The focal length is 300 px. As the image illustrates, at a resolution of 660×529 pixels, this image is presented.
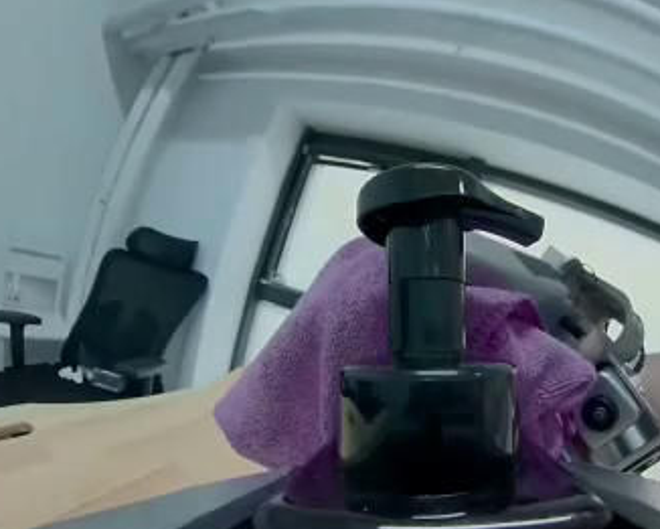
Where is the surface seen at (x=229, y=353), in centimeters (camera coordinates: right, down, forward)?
(-51.1, 42.6, 151.8)

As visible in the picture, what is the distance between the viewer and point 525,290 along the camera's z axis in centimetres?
10.6

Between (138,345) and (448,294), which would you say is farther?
(138,345)

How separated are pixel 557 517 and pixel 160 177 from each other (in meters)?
1.97

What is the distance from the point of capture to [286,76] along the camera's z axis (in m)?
1.49

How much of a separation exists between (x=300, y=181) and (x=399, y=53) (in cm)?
76.2

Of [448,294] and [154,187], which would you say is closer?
[448,294]

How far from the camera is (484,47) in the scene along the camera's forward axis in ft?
3.00

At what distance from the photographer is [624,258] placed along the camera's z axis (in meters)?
1.02

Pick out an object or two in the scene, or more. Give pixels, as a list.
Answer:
- cloth [290,384]

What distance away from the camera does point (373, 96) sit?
1.29 metres

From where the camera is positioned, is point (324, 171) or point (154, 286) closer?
point (154, 286)

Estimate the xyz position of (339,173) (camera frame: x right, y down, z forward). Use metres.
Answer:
(0.036, -0.470, 1.607)

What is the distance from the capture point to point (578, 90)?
86.9 cm

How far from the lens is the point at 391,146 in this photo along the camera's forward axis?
1489 mm

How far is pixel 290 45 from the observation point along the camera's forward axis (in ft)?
4.50

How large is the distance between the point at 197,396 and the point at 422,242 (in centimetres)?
60.0

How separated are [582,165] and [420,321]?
1.34 m
